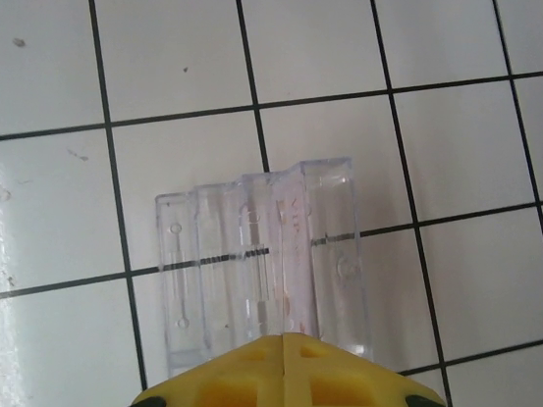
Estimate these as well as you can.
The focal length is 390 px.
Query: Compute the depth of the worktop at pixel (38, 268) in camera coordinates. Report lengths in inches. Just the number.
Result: 9.6
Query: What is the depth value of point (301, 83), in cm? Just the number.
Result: 27.8
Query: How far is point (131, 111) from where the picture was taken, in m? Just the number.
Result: 0.261
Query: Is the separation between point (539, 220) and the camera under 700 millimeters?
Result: Yes.
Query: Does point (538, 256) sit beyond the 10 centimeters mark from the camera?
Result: Yes.
